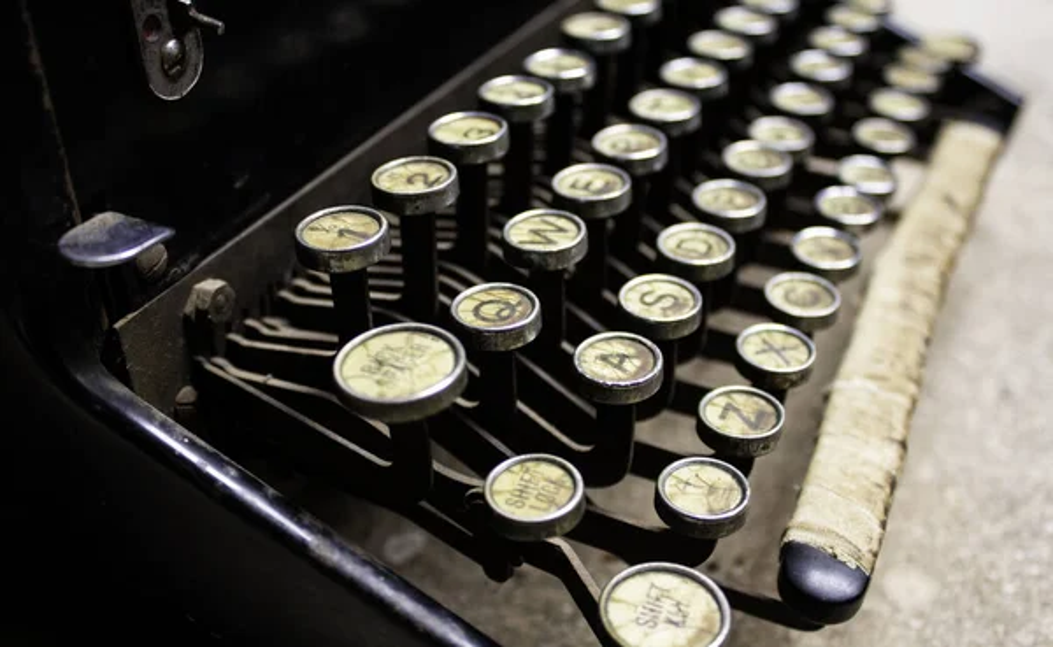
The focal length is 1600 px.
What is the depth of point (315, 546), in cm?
22.8
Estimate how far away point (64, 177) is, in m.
0.228
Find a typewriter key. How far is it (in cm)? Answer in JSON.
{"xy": [416, 223], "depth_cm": 26.5}
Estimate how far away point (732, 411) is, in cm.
26.3
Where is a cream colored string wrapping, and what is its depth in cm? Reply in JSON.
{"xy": [888, 358], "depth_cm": 30.4}
